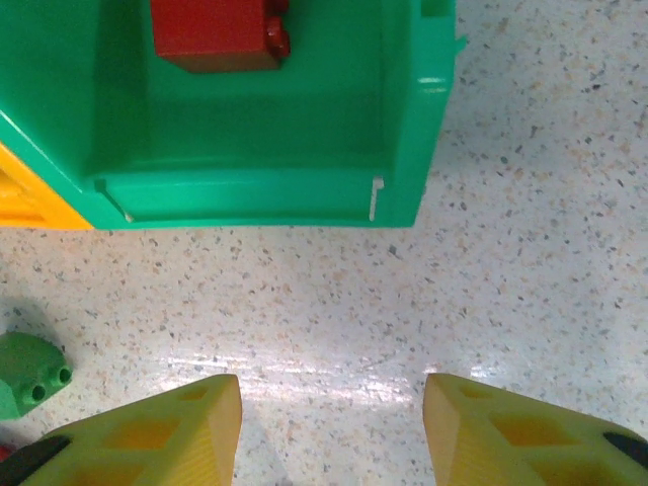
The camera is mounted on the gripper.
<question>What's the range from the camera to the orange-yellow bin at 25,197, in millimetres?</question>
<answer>Around 137 mm.</answer>
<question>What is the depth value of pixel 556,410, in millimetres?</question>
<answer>I'd estimate 70 mm.</answer>
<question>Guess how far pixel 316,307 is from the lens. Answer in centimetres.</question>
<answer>About 18.3 cm.</answer>
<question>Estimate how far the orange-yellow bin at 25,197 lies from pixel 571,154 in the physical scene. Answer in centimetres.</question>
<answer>Best guess: 20.7 cm.</answer>
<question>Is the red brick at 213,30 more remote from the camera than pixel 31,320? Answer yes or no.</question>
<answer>No.</answer>
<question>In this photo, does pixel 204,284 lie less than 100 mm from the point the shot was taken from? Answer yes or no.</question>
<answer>No.</answer>
